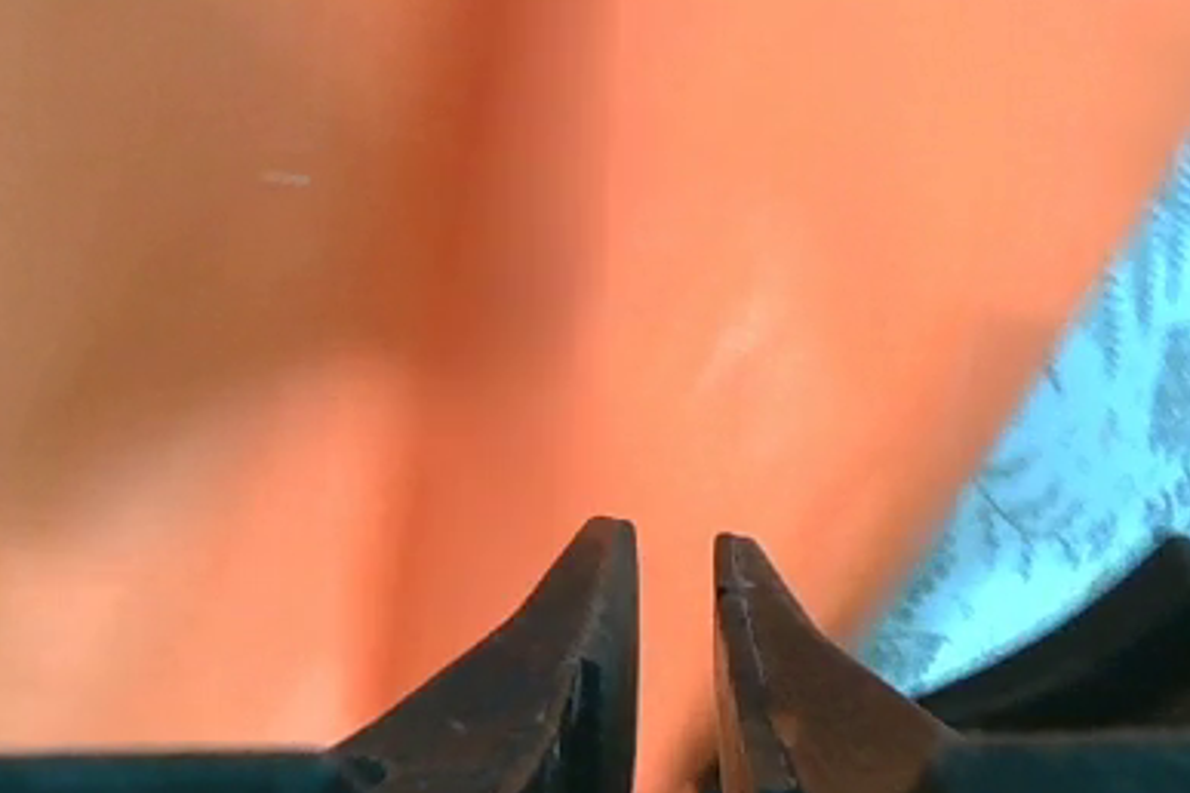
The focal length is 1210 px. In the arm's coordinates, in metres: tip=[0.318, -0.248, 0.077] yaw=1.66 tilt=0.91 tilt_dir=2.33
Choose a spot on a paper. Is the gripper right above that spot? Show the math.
Paper: pixel (705, 59)
Going straight down, the gripper lands at: (386, 418)
Error right in the picture ≈ 0.056 m
Error up in the picture ≈ 0.053 m
Picture right, in the arm's axes = (cos(yaw), sin(yaw)) = (cos(1.66), sin(1.66)) = (-0.089, 0.996)
Picture up, in the arm's axes = (-sin(yaw), cos(yaw)) = (-0.996, -0.089)
Move = error right · picture right + error up · picture up = 0.056 · (-0.089, 0.996) + 0.053 · (-0.996, -0.089) = (-0.058, 0.051) m
Target = tip + move = (0.318, -0.248) + (-0.058, 0.051) = (0.260, -0.197) m
Distance to move = √((-0.058)² + 0.051²) = 0.077 m
Lined up (within 0.02 m)? 0.077 ≥ 0.02, so no
